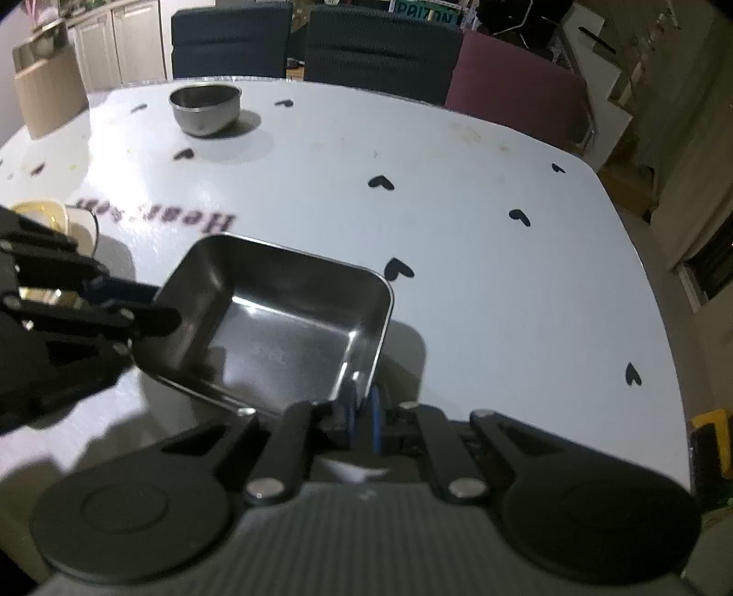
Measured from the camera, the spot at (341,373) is 8.3 inches away.
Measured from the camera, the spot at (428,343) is 10.4 inches away.
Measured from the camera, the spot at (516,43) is 49.2 inches away.
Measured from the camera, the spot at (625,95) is 52.0 inches away.
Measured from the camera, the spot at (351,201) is 13.1 inches away.
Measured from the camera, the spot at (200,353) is 7.8 inches away.
